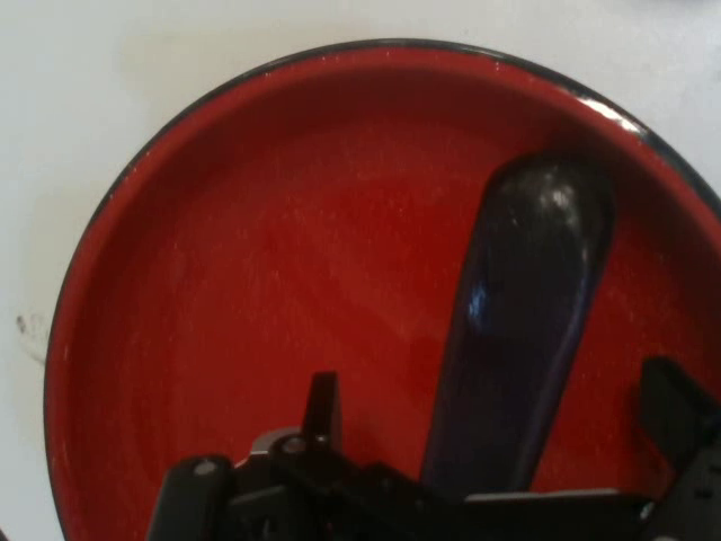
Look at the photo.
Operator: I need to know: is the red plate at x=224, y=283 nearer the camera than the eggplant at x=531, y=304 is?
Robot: No.
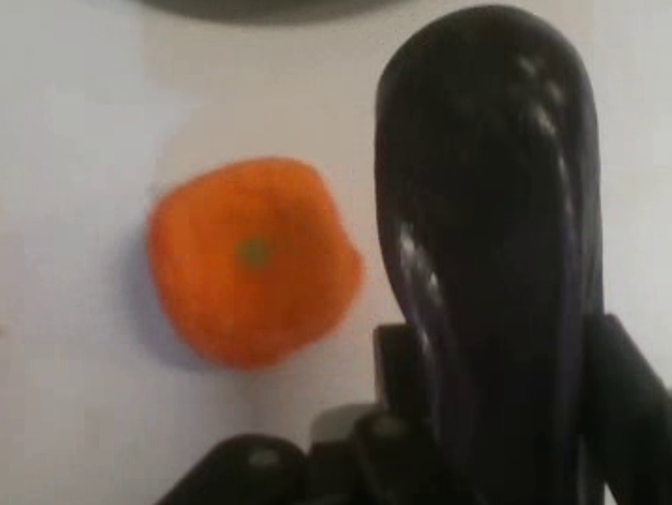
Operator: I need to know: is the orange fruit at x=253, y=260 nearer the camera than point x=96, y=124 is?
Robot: Yes.
